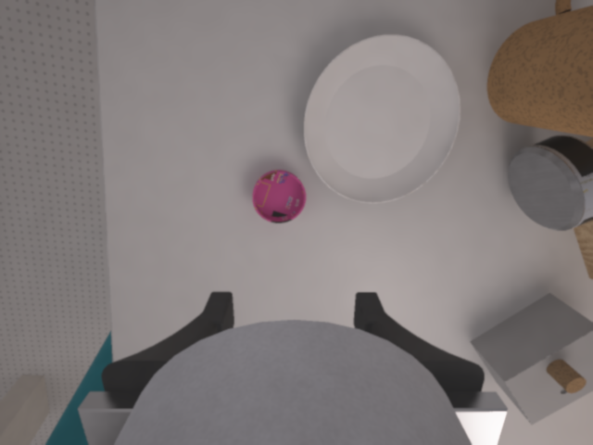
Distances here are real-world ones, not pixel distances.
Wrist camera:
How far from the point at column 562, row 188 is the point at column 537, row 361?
About 212 millimetres
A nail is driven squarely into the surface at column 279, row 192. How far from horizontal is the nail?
About 90°
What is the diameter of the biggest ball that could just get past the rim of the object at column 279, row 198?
About 47 millimetres
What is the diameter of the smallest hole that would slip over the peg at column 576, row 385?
About 23 millimetres
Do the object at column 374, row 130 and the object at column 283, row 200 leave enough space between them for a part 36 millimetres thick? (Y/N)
N
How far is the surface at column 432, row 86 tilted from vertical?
About 63°
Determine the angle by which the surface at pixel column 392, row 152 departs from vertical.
About 90°
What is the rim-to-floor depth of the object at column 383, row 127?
About 13 millimetres
